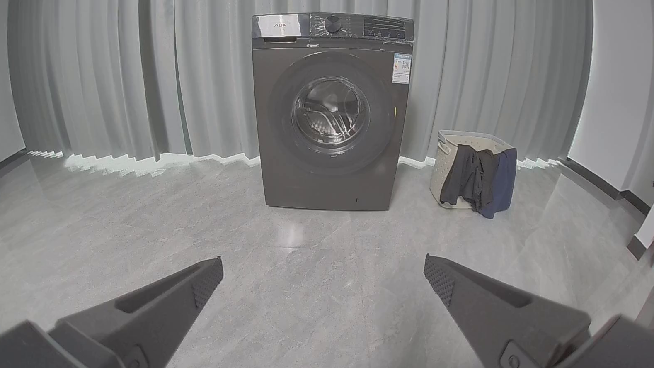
Which side of the image would the grey washing machine at (331, 76) move toward on its way to the dark blue garment at (505, 171), the left or the right? right
With the grey washing machine at (331, 76) as the fixed target, is the black garment at (469, 180) moved down or up in the image? up
In the camera's frame, what displacement brings the cream laundry basket at (444, 145) to where the dark blue garment at (505, 171) is? Give left/right, up/down and forward/back. Give it in millimeters. right by 270, down by 128 and back by 144
To reach the black garment at (469, 180), does the grey washing machine at (331, 76) need to go left or right, judging by the image? right
Is the grey washing machine at (331, 76) over 360 millimeters across? True or false? true
